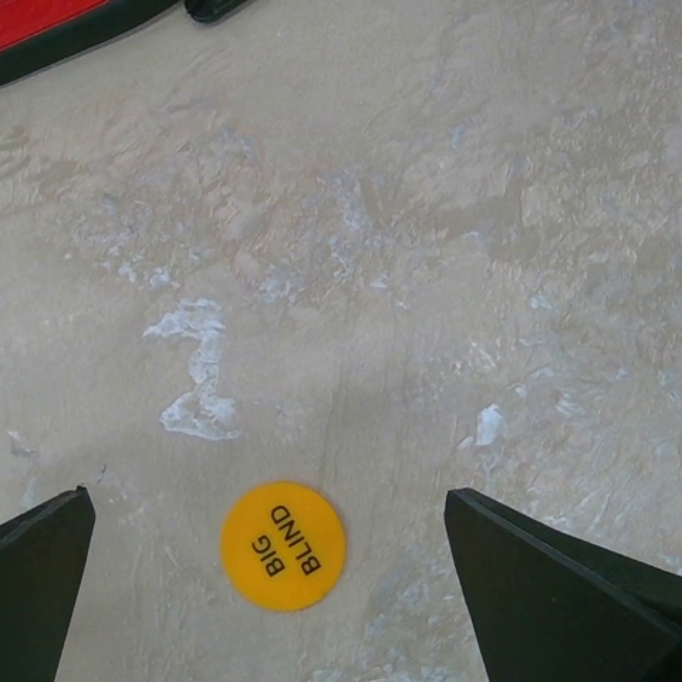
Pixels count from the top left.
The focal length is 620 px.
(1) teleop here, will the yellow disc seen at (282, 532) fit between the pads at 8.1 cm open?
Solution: Yes
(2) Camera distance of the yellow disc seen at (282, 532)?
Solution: About 9 in from the camera.
